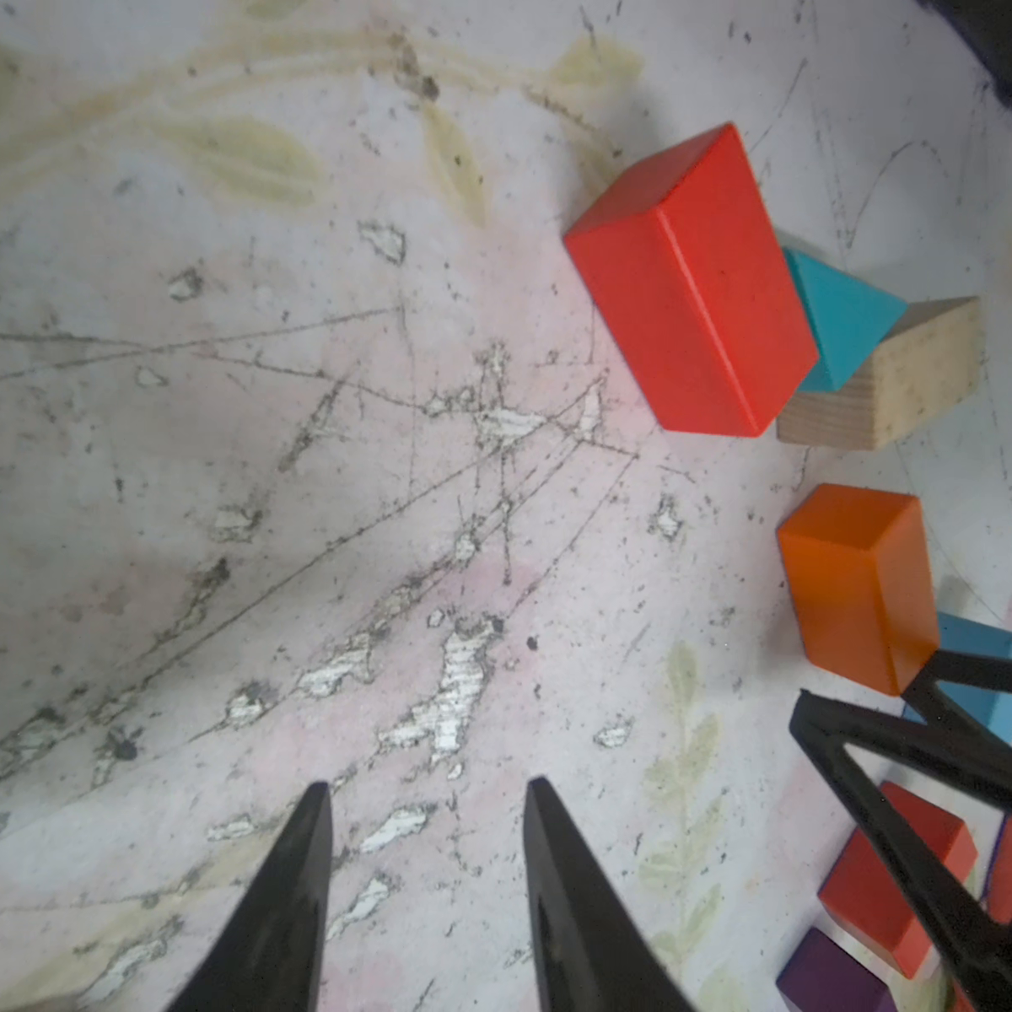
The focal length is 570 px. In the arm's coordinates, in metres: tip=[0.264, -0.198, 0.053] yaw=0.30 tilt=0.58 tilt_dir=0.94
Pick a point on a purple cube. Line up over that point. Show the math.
Purple cube: pixel (809, 975)
Spot straight below the gripper: (349, 706)
Error right in the image ≈ 0.197 m
Error up in the image ≈ -0.157 m
Image right, in the arm's axes = (cos(yaw), sin(yaw)) = (cos(0.30), sin(0.30)) = (0.955, 0.296)
Image up, in the arm's axes = (-sin(yaw), cos(yaw)) = (-0.296, 0.955)
Move = error right × image right + error up × image up = 0.197 × (0.955, 0.296) + (-0.157) × (-0.296, 0.955) = (0.235, -0.092) m
Target = tip + move = (0.264, -0.198) + (0.235, -0.092) = (0.499, -0.290) m
Distance to move = √(0.235² + (-0.092)²) = 0.252 m
Lined up to begin with (within 0.02 m)? 0.252 ≥ 0.02, so no
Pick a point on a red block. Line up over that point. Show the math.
Red block: pixel (674, 244)
Spot straight below the gripper: (349, 706)
Error right in the image ≈ 0.061 m
Error up in the image ≈ 0.094 m
Image right, in the arm's axes = (cos(yaw), sin(yaw)) = (cos(0.30), sin(0.30)) = (0.955, 0.296)
Image up, in the arm's axes = (-sin(yaw), cos(yaw)) = (-0.296, 0.955)
Move = error right × image right + error up × image up = 0.061 × (0.955, 0.296) + 0.094 × (-0.296, 0.955) = (0.030, 0.108) m
Target = tip + move = (0.264, -0.198) + (0.030, 0.108) = (0.294, -0.090) m
Distance to move = √(0.030² + 0.108²) = 0.112 m
Lined up to begin with (within 0.02 m)? 0.112 ≥ 0.02, so no
